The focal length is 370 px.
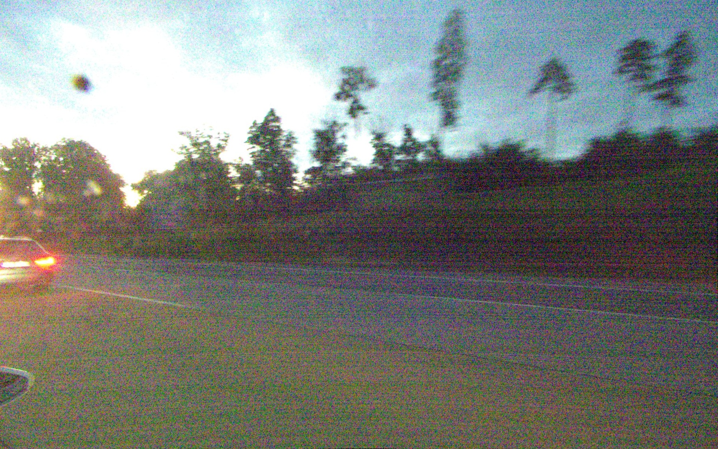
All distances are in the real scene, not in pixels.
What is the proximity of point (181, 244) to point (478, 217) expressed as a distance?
2441 cm

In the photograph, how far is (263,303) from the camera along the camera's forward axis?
7.92 m

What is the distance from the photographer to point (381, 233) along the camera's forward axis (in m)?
22.0

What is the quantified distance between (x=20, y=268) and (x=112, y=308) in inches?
119

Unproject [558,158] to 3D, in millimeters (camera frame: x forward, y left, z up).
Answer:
(58884, -31870, 11156)

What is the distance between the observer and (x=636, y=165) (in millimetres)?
38336

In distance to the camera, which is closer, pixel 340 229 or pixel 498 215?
pixel 498 215

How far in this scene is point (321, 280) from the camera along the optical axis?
478 inches

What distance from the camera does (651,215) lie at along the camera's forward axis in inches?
638

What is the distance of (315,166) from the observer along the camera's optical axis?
255 ft

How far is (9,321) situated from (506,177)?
175 feet

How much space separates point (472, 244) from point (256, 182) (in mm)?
61196

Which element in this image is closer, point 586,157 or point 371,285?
point 371,285

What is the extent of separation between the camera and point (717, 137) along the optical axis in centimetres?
4073

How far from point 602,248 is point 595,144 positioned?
4068cm

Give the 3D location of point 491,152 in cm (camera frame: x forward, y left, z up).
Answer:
(5401, -1939, 1120)

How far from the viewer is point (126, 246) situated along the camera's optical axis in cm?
3626

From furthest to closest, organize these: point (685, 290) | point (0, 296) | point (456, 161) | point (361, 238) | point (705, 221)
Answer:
point (456, 161)
point (361, 238)
point (705, 221)
point (685, 290)
point (0, 296)

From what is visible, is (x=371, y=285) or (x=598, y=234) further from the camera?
(x=598, y=234)

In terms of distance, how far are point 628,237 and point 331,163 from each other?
66579mm

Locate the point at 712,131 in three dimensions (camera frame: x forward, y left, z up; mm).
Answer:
(41768, -40183, 10905)

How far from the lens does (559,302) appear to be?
8.23 m

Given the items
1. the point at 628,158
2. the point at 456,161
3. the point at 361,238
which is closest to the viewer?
the point at 361,238
